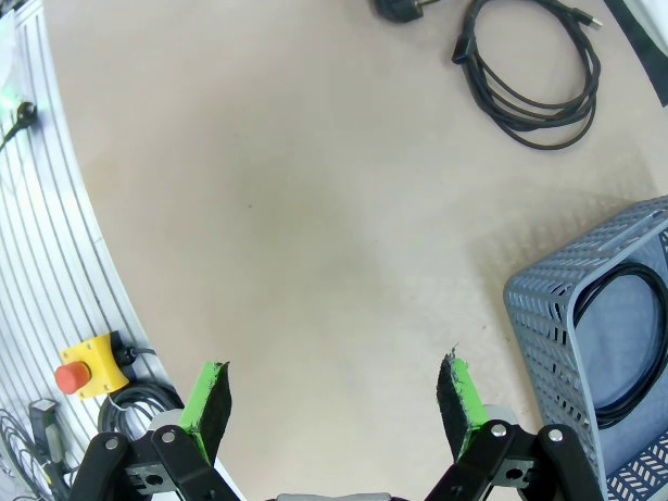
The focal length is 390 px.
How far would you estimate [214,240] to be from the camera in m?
0.325

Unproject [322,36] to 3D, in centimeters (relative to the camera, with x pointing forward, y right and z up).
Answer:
(31.9, -1.1, 19.3)

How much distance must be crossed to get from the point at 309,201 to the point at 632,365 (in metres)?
0.372

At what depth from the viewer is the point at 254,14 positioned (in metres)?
0.319

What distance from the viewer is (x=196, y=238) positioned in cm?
32.6

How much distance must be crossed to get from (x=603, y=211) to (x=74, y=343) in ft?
2.243

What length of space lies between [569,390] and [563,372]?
0.048ft

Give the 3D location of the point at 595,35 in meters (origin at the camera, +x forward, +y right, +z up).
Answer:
(0.312, 0.283, 0.236)

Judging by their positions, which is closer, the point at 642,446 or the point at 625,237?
the point at 625,237

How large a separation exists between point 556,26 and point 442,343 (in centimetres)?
34.2

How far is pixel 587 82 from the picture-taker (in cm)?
30.7

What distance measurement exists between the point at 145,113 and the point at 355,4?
22.1cm

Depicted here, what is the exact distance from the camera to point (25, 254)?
0.475 meters

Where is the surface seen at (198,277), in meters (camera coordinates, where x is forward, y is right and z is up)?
(0.327, -0.118, -0.023)

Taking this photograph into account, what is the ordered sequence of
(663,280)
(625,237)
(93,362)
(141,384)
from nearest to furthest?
(625,237)
(663,280)
(93,362)
(141,384)

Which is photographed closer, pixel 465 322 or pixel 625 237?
pixel 625 237

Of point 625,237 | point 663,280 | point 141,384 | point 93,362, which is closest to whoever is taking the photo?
point 625,237

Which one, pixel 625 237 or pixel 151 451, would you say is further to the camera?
pixel 625 237

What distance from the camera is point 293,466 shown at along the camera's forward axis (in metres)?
0.330

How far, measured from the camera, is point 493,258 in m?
0.321

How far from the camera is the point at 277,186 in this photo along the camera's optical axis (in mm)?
323

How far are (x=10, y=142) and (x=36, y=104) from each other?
0.081 meters

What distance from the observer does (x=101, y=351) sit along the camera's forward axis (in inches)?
16.93
